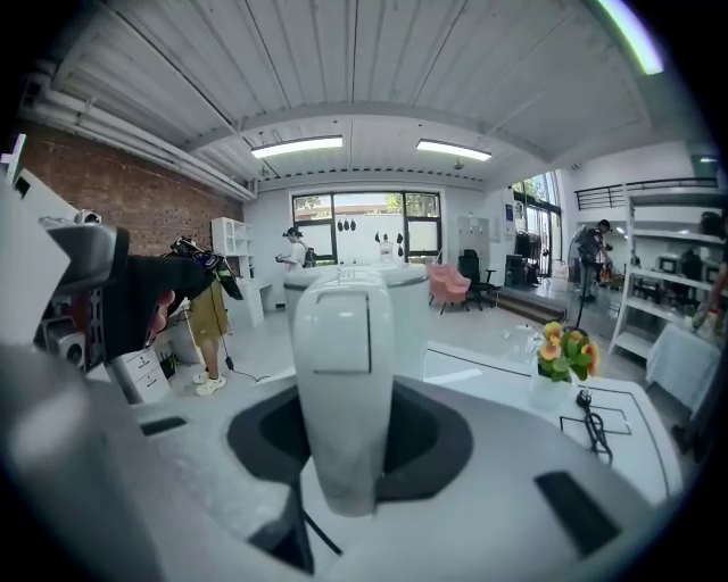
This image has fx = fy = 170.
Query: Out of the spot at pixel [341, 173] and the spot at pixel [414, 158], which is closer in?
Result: The spot at pixel [414, 158].
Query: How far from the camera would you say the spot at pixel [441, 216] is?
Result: 11.8 ft.
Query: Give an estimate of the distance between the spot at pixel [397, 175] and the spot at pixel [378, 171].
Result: 1.4 ft.
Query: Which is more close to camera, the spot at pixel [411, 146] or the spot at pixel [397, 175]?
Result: The spot at pixel [411, 146].
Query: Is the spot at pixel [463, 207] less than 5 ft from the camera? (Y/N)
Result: N.
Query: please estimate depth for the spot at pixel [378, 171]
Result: 10.5 ft.
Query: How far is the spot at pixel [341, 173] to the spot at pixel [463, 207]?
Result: 9.5 ft.
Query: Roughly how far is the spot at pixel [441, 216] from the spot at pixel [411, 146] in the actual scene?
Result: 6.1 ft.
